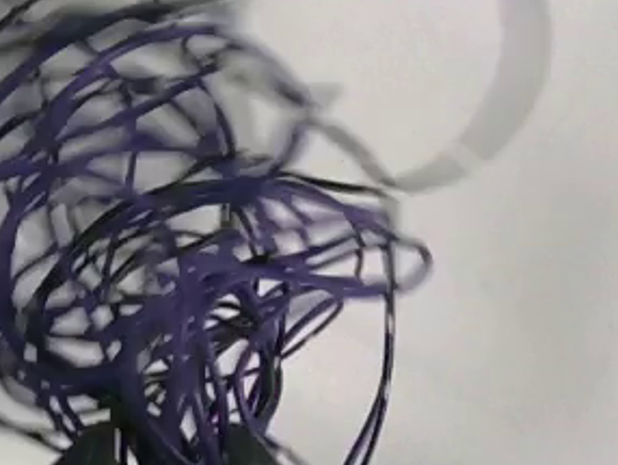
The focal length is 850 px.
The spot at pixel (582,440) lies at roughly 0.36 metres from the camera.
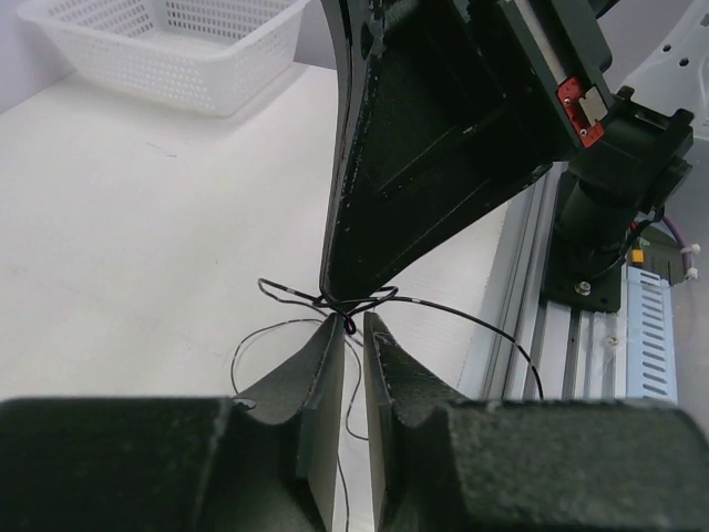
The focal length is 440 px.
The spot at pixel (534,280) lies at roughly 0.43 metres from the camera.
